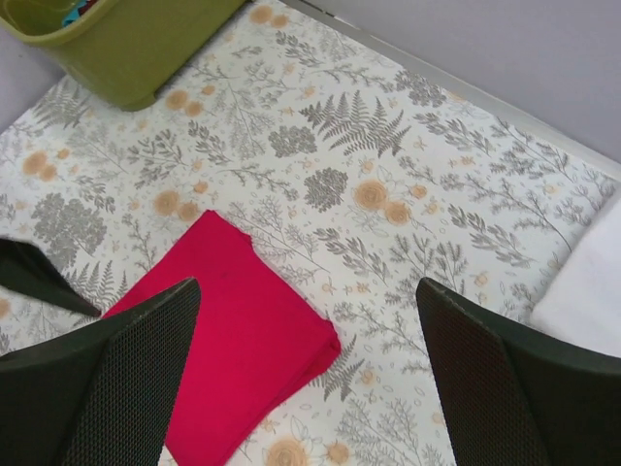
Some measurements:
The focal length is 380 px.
distance the point at (371, 61) and the point at (524, 15)
I need it in cm. Roughly is fine. 22 centimetres or so.
The point at (297, 36) is how far from the point at (154, 97), in cm? Roughly is fine. roughly 25 centimetres
Depth-wise, which is further back, the point at (154, 97) or the point at (539, 24)? The point at (154, 97) is the more distant one.
At what distance from the camera does the point at (273, 90) appear, in cm? Roughly is fine. I'd say 57 centimetres.
What's the camera's distance to the point at (524, 15), in cm? Roughly is fine. Roughly 37 centimetres.
Find out if the point at (544, 270) is farther than 90 centimetres from the camera
Answer yes or no. no
From where this photo was taken, how far away is the point at (371, 61), in cm? Roughly is fine. It's roughly 55 centimetres from the lens.
